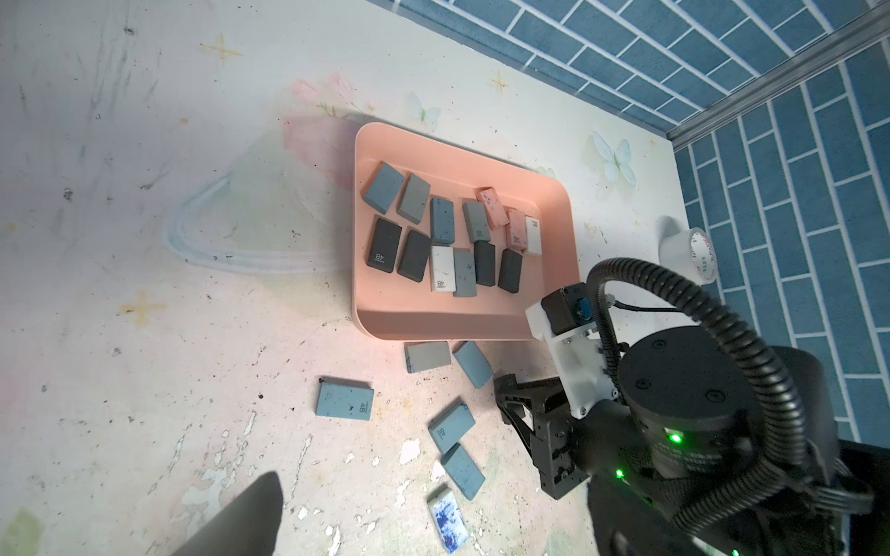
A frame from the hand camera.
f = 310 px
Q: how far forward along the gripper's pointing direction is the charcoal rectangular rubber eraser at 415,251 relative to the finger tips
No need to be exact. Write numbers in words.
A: twenty-three centimetres
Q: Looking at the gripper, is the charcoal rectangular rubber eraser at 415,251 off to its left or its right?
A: left
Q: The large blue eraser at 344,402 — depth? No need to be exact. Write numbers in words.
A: twenty-six centimetres
